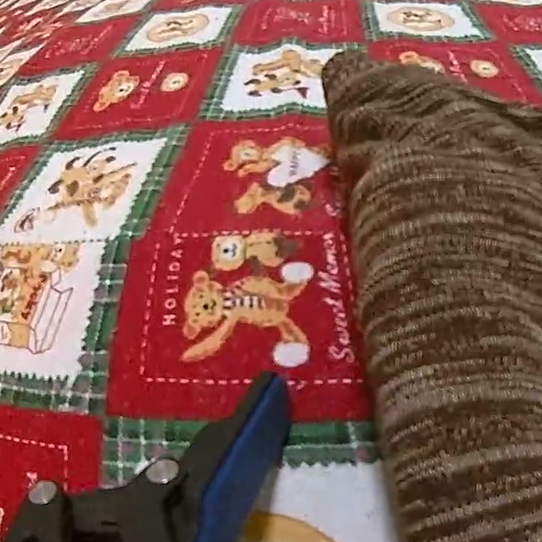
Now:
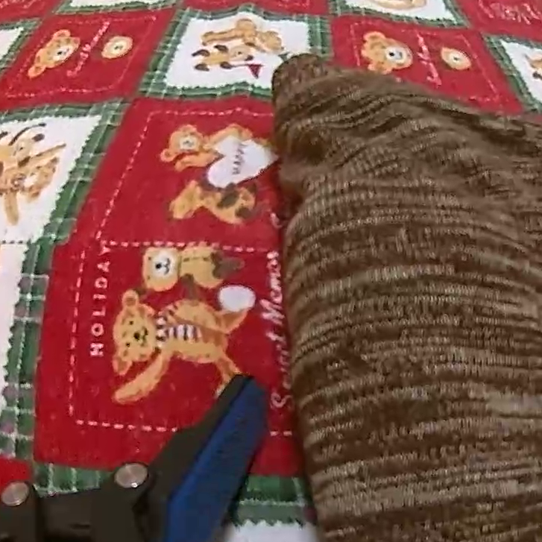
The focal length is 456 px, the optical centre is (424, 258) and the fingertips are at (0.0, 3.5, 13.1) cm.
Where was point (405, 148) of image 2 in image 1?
[451, 125]
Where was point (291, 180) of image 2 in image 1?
[356, 154]
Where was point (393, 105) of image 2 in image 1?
[435, 90]
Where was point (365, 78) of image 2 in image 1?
[407, 69]
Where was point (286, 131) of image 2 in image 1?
[341, 120]
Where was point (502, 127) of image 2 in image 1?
[526, 114]
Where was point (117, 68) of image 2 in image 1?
[177, 99]
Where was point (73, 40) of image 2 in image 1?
[133, 79]
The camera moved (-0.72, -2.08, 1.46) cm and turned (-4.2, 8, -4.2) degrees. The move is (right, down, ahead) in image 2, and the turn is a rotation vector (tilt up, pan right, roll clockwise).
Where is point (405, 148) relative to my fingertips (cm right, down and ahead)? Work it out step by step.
In image 1: (451, 125)
Lens distortion: small
With the camera's turn undone = (451, 125) rotated by (4.2, -8, 4.2) degrees = (398, 88)
Disparity in y = 88 − 148 = -60 px
Pixels from centre = 88 − 258 = -170 px
Depth = (focal length × move down − pixels from centre × move ahead) / disparity = (456 × (-2.08) − (-170) × 1.46) / (-60) = (-948.48 − (-248.2)) / (-60) = -700.28 / (-60) = 11.7 cm
Right of the camera = (x − centre x) × depth / focal length = (405 − 424) × 11.7 / 456 = -0.5 cm
Down from the camera = (y − centre y) × depth / focal length = (148 − 258) × 11.7 / 456 = -2.8 cm
Offset = (right, down, depth) − fingertips = (-0.5, -2.8, 11.7) − (0.0, 3.5, 13.1) = (-0.5, -6.3, -1.4) cm
Between the fingers? no
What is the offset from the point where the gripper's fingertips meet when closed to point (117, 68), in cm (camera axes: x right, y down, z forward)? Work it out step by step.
In image 1: (177, 99)
Lens distortion: too large to triangulate
Estimated depth ≈ 17.2 cm
Right of the camera ≈ -15.1 cm
Down from the camera ≈ -9.3 cm
Offset = (right, down, depth) − fingertips = (-15.1, -9.3, 17.2) − (0.0, 3.5, 13.1) = (-15.1, -12.8, 4.1) cm
Between the fingers? no
